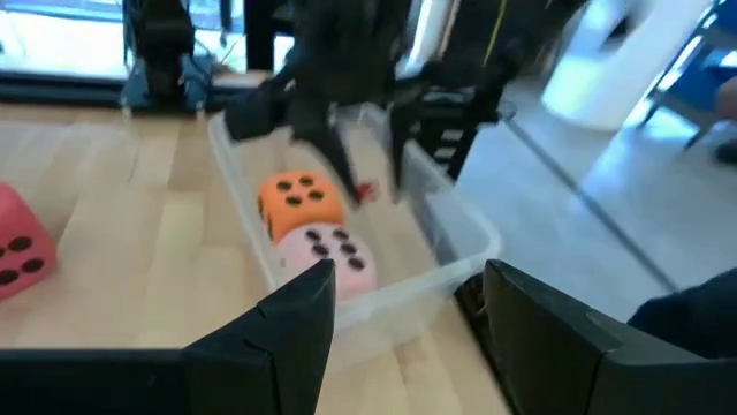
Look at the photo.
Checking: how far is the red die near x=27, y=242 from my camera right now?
0.349 meters

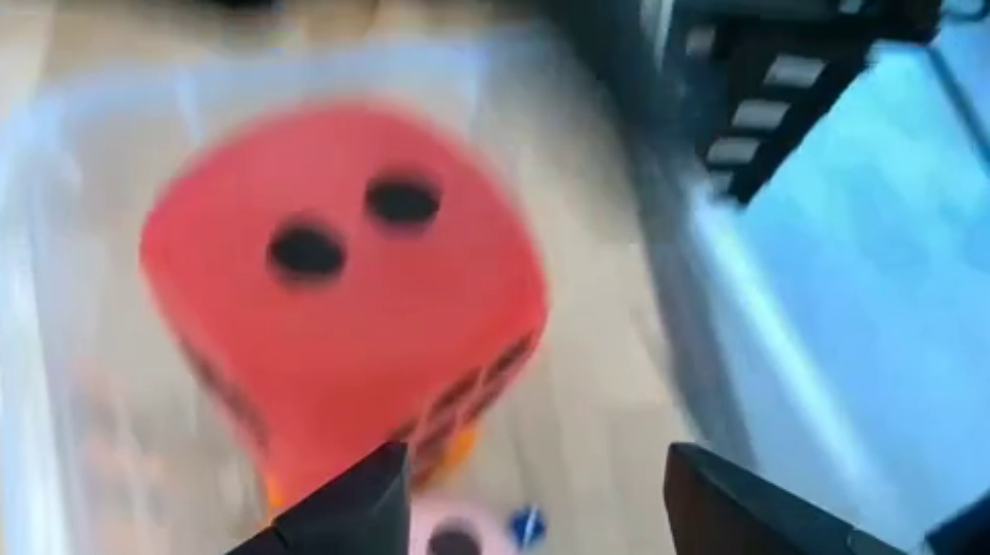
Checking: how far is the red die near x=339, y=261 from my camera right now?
0.148 meters

